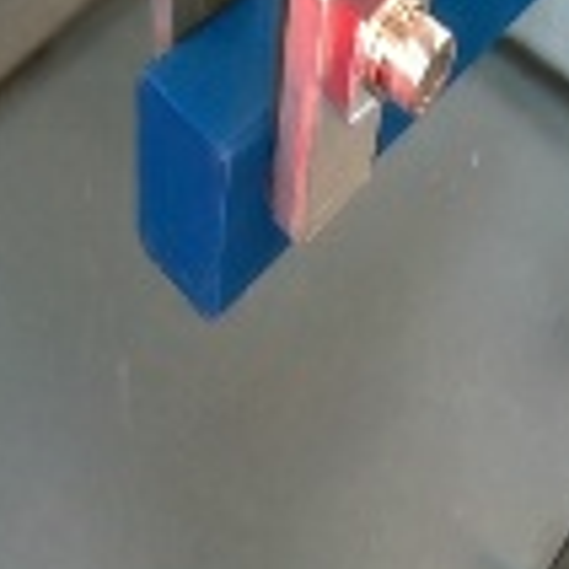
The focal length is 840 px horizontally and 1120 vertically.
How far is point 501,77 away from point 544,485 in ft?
0.419

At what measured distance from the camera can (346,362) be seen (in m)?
0.259

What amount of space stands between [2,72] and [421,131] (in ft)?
0.485

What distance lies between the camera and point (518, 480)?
0.250 metres

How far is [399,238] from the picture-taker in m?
0.284

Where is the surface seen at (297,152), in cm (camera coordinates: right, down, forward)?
(0.2, -1.5, 12.6)

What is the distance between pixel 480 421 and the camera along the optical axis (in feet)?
0.844

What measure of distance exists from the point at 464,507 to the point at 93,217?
131 millimetres

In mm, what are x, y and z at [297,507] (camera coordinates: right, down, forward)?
(3, 47, 235)

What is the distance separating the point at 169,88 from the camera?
13.8cm

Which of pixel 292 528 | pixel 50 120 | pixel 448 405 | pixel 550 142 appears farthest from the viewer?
pixel 550 142

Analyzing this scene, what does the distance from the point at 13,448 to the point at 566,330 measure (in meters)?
0.174

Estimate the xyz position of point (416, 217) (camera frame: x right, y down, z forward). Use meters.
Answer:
(0.044, -0.017, 0.289)

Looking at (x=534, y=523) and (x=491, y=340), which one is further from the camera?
(x=491, y=340)

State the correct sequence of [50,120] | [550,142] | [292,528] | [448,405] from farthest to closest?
[550,142], [50,120], [448,405], [292,528]

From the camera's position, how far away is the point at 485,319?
27.4 cm

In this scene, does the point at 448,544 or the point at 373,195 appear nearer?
the point at 448,544

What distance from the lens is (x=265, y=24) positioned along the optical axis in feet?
0.487

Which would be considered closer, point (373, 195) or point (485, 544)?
point (485, 544)

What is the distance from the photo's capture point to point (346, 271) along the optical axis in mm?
274

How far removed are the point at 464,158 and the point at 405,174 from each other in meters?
0.024

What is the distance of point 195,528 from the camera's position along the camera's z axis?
0.227m

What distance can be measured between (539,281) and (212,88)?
17.5 centimetres
